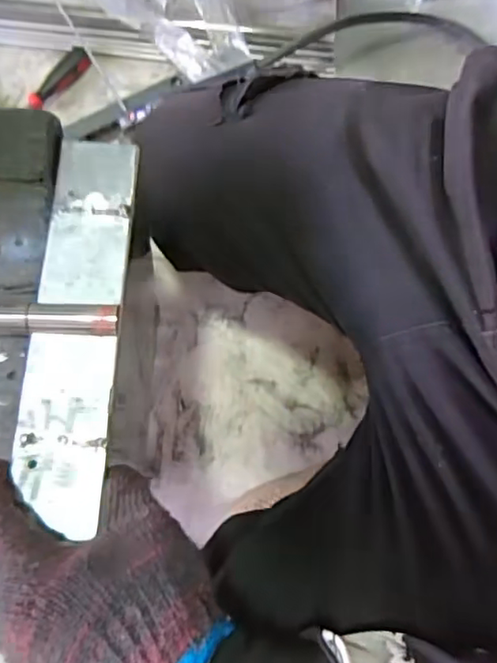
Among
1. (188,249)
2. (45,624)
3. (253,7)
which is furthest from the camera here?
(253,7)

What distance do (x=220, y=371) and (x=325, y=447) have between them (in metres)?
0.160

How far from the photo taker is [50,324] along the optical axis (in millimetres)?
348

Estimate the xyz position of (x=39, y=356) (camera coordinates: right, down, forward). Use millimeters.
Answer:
(-121, 13, 344)

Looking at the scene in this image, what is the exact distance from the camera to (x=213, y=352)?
762mm

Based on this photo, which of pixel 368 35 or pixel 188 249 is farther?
pixel 368 35

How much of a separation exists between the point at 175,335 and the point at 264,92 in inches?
14.25

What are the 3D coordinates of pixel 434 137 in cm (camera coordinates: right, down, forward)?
(13.8, -14.5, 43.5)

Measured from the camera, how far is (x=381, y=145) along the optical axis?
0.434 meters

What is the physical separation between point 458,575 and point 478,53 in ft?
1.152

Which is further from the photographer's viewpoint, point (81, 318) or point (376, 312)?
point (376, 312)

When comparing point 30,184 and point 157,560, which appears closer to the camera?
point 157,560

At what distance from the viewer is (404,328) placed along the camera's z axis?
0.409 meters

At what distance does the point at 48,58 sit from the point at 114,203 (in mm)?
553

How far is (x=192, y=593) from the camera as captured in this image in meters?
0.274

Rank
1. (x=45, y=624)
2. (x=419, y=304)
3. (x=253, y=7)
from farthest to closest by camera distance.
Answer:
(x=253, y=7), (x=419, y=304), (x=45, y=624)

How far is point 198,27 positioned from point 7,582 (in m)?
0.756

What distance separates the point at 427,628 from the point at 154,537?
0.536 feet

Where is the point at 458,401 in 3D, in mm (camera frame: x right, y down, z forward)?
(136, 44, 394)

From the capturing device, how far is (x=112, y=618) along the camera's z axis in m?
0.261

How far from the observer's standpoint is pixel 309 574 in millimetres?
356

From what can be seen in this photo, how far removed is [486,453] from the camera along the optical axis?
38.1 centimetres

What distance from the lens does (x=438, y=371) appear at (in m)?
0.401
